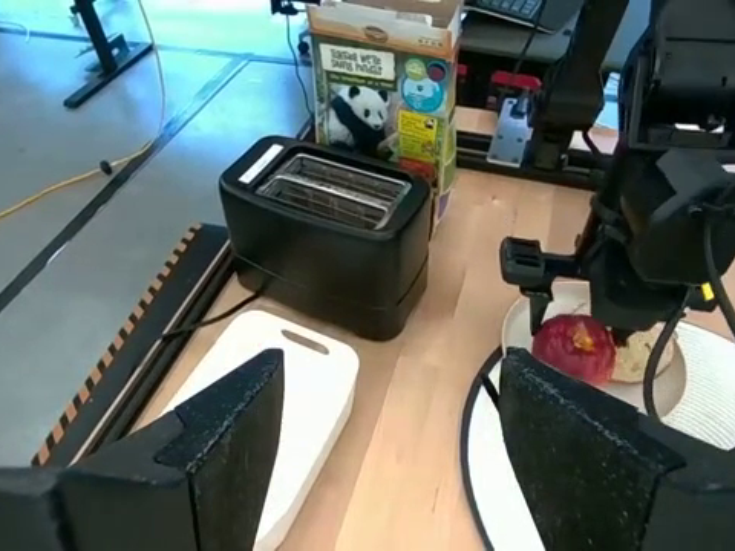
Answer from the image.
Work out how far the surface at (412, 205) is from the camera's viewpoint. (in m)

around 0.495m

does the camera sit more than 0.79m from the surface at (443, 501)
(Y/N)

N

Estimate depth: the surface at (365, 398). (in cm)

around 52.7cm

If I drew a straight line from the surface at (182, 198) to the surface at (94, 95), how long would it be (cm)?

around 113.4cm

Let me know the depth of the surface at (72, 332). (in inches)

around 62.0in

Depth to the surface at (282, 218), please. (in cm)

around 49.9cm

